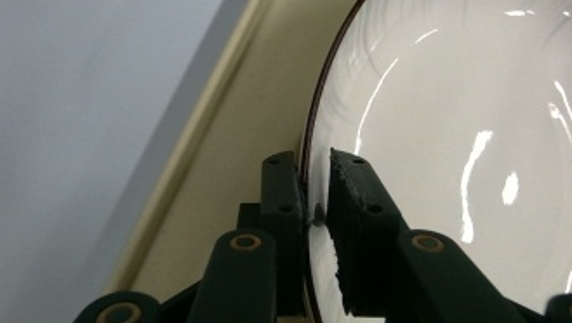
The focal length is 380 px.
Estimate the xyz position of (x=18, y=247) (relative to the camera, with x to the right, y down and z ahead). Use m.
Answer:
(-0.081, 0.026, 0.112)

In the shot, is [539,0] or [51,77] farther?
[539,0]

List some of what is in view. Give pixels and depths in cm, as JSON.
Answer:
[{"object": "plate", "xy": [475, 125], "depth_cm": 14.7}, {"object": "tray", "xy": [251, 125], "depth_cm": 13.1}]

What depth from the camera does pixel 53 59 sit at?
116 millimetres

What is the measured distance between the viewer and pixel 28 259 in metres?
0.113

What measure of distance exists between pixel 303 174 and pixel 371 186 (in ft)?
0.067

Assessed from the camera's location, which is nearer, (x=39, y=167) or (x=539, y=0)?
(x=39, y=167)

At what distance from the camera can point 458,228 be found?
5.76 inches

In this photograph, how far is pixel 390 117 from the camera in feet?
0.431

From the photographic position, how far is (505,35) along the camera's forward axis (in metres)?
0.148

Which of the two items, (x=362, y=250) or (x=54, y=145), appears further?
(x=54, y=145)

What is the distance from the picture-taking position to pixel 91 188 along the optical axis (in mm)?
118

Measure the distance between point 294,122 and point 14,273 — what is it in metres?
0.100

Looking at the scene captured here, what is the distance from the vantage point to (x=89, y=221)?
11.7 centimetres

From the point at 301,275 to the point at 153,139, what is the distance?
0.236ft

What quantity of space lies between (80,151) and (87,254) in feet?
0.106

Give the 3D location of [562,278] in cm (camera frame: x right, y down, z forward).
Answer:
(12.1, 5.1, 16.6)

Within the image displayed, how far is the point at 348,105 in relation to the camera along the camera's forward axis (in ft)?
0.392
